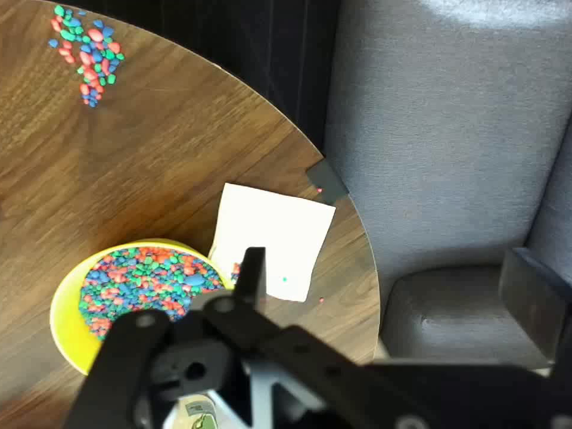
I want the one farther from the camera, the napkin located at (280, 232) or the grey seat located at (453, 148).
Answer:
That would be the grey seat.
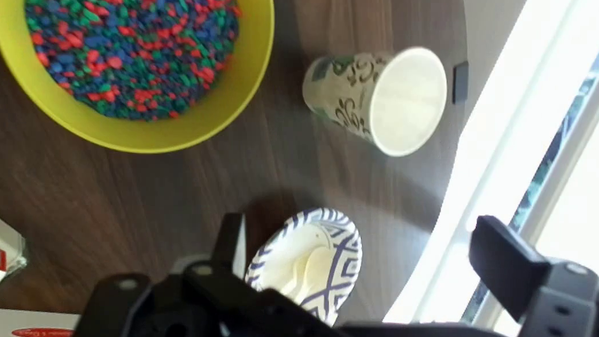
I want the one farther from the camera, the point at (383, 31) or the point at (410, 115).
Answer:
That would be the point at (383, 31).
